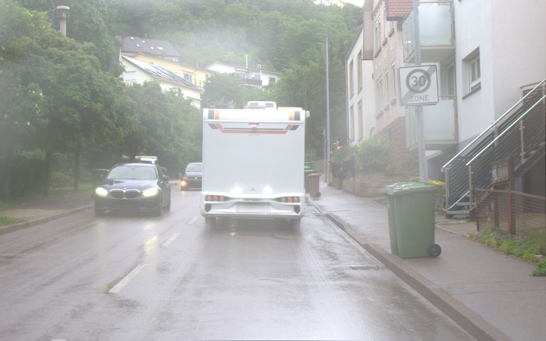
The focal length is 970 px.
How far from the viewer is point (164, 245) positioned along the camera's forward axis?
17.3 meters

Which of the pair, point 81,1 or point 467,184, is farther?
point 81,1

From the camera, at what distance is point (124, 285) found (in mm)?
11684

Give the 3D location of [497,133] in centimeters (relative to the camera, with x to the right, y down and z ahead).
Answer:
(564, -82, 2426)

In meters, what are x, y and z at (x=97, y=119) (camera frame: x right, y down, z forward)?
(-5.62, -1.52, 31.62)

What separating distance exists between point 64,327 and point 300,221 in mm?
11894

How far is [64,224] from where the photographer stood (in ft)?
74.5

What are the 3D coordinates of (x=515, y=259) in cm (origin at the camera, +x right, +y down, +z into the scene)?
(340, 128, 1355)

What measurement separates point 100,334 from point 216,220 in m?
11.8

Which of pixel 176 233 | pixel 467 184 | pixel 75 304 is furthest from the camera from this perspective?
pixel 467 184

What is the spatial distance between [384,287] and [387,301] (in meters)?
1.19

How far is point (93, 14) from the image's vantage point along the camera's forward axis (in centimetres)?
5895

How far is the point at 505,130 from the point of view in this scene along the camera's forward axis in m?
23.5

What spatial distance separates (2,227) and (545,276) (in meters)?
11.8

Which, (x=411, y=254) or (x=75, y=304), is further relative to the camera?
(x=411, y=254)

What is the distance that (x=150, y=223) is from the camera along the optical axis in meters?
23.2

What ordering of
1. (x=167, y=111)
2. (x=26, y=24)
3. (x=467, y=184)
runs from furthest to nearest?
(x=167, y=111) → (x=26, y=24) → (x=467, y=184)

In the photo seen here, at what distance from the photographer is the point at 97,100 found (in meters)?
31.0

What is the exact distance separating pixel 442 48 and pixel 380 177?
9.31 m

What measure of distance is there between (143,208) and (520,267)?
1559 cm

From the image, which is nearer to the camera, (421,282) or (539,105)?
(421,282)

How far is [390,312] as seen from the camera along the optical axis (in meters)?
9.83

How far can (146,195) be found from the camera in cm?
2662
